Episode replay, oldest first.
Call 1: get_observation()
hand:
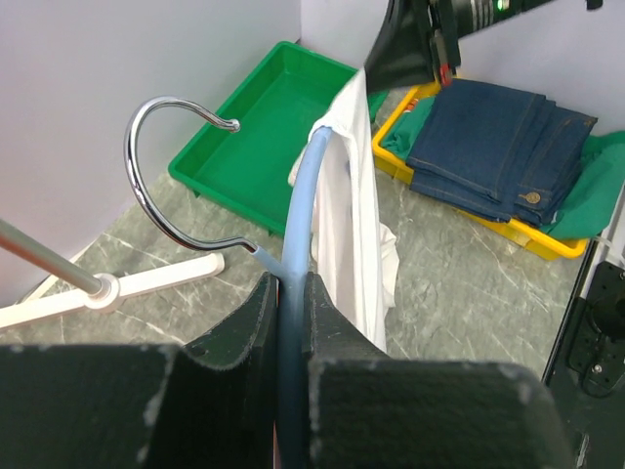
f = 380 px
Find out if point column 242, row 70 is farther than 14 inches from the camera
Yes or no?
Yes.
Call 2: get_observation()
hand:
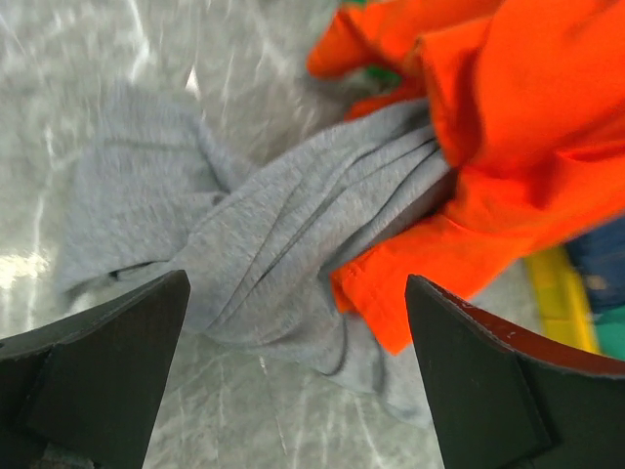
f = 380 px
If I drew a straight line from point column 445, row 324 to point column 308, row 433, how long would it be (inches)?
The segment joining point column 445, row 324 and point column 308, row 433 has a length of 10.2 inches.
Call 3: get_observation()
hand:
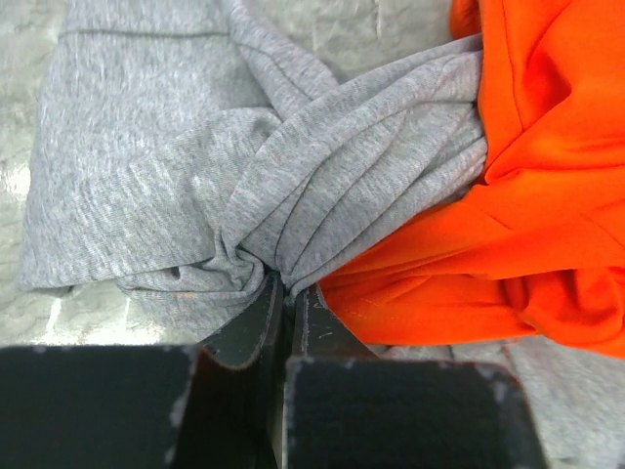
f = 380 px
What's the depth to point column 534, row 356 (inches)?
In camera coordinates, point column 534, row 356 has a depth of 7.6 inches.
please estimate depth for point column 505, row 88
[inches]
The camera's distance to point column 505, row 88 comes out to 5.6 inches.
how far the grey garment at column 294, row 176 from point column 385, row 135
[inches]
The distance separating the grey garment at column 294, row 176 and point column 385, row 135 is roughly 1.5 inches.
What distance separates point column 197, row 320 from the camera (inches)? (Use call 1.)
The z-distance from the camera to point column 197, row 320 is 22.8 inches.
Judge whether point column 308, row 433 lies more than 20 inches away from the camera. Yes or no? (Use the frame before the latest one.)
No.
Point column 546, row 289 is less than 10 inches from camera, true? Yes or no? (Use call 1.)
No.
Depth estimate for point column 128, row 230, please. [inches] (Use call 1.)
Relative to the camera, point column 128, row 230 sits at a depth of 25.3 inches.
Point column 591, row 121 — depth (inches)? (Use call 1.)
Point column 591, row 121 sits 24.9 inches from the camera.
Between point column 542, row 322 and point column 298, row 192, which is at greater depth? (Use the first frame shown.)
Depth comparison of point column 542, row 322 and point column 298, row 192: the farther is point column 542, row 322.
